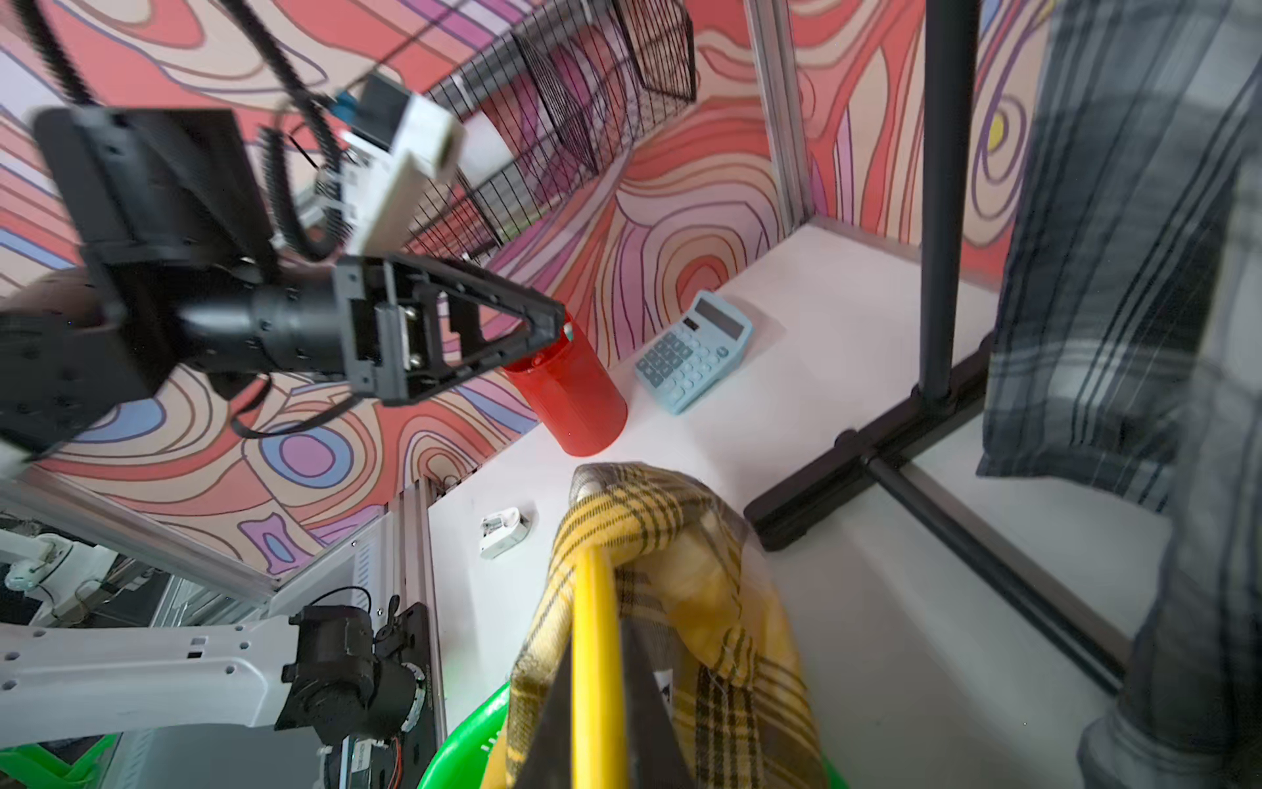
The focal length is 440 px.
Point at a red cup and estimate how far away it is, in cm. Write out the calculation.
Position in the image: (562, 382)
Edges: (538, 416), (603, 367)
Apparent size = √((603 - 538)² + (416 - 367)²) = 81 px
Real size ≈ 9.6 cm
Distance from the camera = focal length · real size / apparent size = 440 · 9.6 / 81 = 52.1 cm
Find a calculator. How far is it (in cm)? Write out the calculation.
Position in the image: (694, 354)
Edges: (655, 398), (736, 309)
Apparent size = √((736 - 655)² + (398 - 309)²) = 120 px
Real size ≈ 15.0 cm
Distance from the camera = focal length · real size / apparent size = 440 · 15.0 / 120 = 55.0 cm
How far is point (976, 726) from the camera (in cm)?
28.5
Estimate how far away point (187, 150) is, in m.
0.196
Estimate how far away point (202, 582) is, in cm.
62.6
